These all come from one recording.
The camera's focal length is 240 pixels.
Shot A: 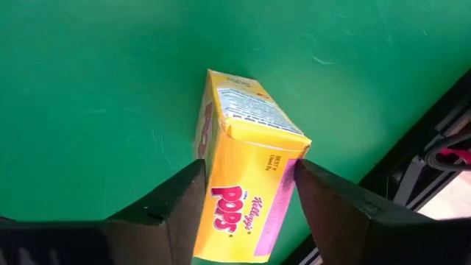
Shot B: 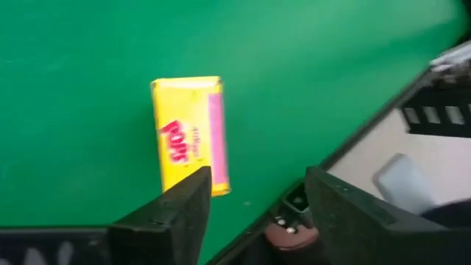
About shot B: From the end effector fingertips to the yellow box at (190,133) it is 50 mm.
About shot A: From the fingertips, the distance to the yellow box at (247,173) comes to 16 mm.
